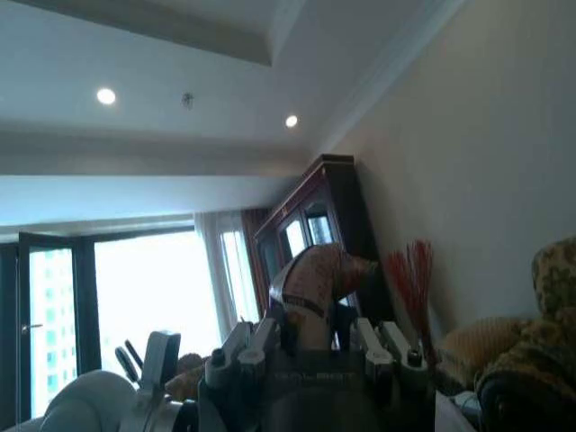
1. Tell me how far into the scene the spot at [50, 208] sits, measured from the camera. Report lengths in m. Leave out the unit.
2.46
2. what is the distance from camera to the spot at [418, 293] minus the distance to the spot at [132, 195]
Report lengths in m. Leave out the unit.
-0.42
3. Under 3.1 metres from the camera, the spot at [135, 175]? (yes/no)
yes
